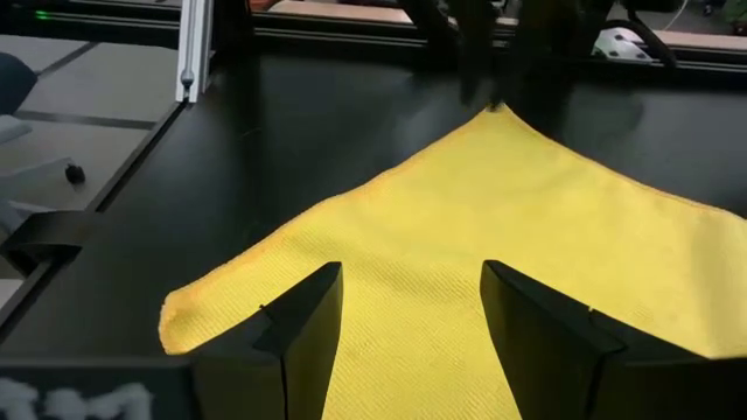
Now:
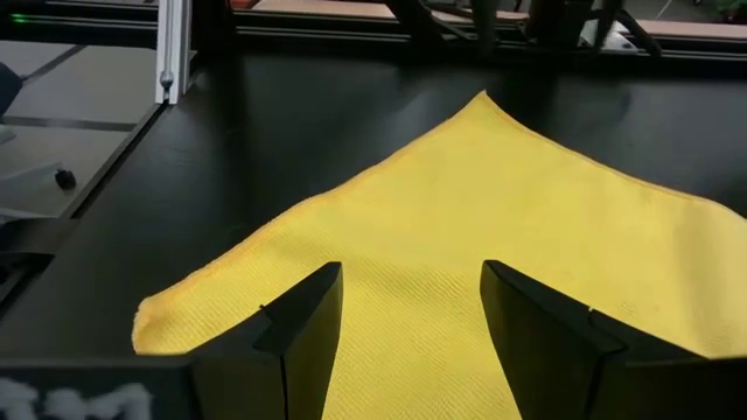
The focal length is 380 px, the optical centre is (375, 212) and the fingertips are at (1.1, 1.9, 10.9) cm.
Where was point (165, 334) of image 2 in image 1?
[190, 326]
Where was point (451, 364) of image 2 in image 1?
[469, 364]
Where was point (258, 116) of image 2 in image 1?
[274, 116]
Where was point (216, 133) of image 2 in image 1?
[233, 132]
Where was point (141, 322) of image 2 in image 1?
[168, 315]
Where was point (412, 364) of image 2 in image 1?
[429, 364]
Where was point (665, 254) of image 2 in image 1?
[680, 262]
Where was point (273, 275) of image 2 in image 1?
[294, 273]
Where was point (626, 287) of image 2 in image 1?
[641, 293]
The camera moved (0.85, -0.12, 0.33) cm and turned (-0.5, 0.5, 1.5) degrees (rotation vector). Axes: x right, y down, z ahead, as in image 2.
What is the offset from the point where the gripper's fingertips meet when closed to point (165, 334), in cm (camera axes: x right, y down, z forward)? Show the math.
Same point in image 1: (190, 326)
Lens distortion: small
Without the rotation = (190, 326) rotated by (0.5, -0.5, -1.5) degrees = (189, 328)
Shift in x = 189 − 165 = 24 px
Pixels from centre = 189 − 375 = -186 px
Depth = (focal length × move right − pixels from centre × move ahead) / shift = (380 × 0.85 − (-186) × 0.33) / 24 = (323 − (-61.38)) / 24 = 384.38 / 24 = 16.0 cm
Right of the camera ≈ -9.0 cm
Down from the camera ≈ 5.2 cm
From the fingertips = (right, down, depth) − fingertips = (-9.0, 5.2, 16.0) − (1.1, 1.9, 10.9) = (-10.1, 3.3, 5.1) cm
If I closed now, would that point be between the fingertips? no
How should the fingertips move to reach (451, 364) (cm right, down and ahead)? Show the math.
Same point in image 1: (469, 364)
Lens distortion: small
Without the rotation = (469, 364) rotated by (0.5, -0.5, -1.5) degrees = (469, 357)
Shift in x = 469 − 451 = 18 px
Pixels from centre = 469 − 375 = 94 px
Depth = (focal length × move right − pixels from centre × move ahead) / shift = (380 × 0.85 − 94 × 0.33) / 18 = (323 − 31.02) / 18 = 291.98 / 18 = 16.2 cm
Right of the camera = (x − centre x) × depth / focal length = (451 − 375) × 16.2 / 380 = 3.2 cm
Down from the camera = (y − centre y) × depth / focal length = (364 − 212) × 16.2 / 380 = 6.5 cm
From the fingertips = (right, down, depth) − fingertips = (3.2, 6.5, 16.2) − (1.1, 1.9, 10.9) = (2.1, 4.6, 5.3) cm
If I closed now, would that point be between the fingertips? no
